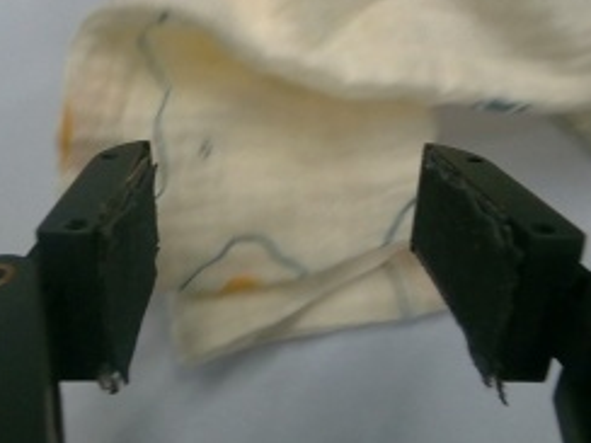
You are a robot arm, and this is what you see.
The z-distance from the camera to the cloth at (296, 221) is 0.141 m.
The surface at (437, 386) appears at a camera distance of 0.151 m.
Along the camera's viewing axis, the surface at (270, 323) is 0.139 m out.
In the real scene, the surface at (35, 303) and the cloth at (296, 221) are separated by 0.083 m, point to point.
Measured from the camera, the surface at (35, 303) is 0.066 m away.
The distance from the surface at (88, 209) to the surface at (463, 374) is 0.118 m.
From the lens, the surface at (422, 403) is about 0.149 m away.
In this photo, of the surface at (88, 209) and the surface at (463, 374), the more distant one is the surface at (463, 374).
